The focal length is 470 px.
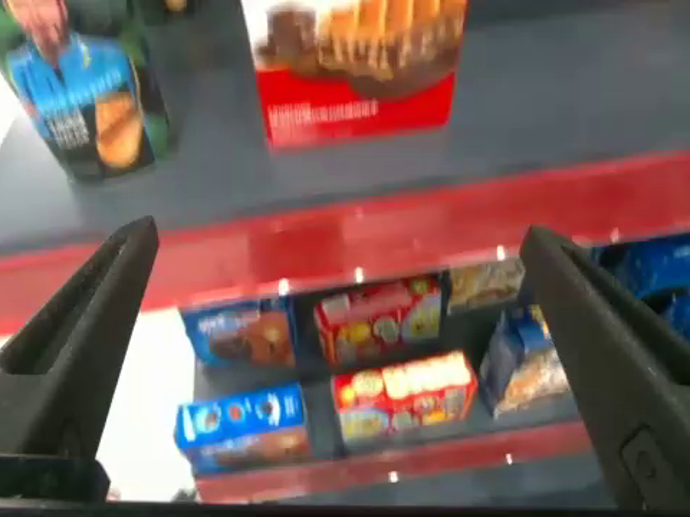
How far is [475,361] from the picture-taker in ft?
1.96

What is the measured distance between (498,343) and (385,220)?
31.9 cm

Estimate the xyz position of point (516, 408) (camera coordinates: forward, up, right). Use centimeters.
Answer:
(55.3, -17.2, 19.4)

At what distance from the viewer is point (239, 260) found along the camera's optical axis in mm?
224

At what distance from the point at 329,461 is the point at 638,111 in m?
0.44

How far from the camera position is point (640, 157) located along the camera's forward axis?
0.774 feet

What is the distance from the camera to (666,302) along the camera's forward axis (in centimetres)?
56.3

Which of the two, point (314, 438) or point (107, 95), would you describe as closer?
point (107, 95)

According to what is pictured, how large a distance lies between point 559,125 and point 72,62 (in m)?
0.23

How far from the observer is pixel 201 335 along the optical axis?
1.845 feet

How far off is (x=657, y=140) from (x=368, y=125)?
137 millimetres

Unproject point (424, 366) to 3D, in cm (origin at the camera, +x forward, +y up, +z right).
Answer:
(50.8, -11.6, 8.3)

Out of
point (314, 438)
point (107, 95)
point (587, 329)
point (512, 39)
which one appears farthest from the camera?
point (314, 438)

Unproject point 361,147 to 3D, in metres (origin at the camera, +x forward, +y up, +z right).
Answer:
(0.246, 0.057, 0.008)

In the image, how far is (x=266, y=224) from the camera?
0.725 feet

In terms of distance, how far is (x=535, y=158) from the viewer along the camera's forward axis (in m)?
0.23

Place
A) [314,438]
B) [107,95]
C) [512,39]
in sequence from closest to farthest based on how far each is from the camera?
[107,95] → [512,39] → [314,438]

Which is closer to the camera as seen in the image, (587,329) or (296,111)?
(587,329)

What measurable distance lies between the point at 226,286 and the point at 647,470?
0.603ft

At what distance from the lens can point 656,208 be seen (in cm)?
24.6

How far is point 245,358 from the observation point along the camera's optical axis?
0.59 metres

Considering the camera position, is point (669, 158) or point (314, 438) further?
point (314, 438)

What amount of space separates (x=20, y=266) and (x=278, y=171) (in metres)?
0.13
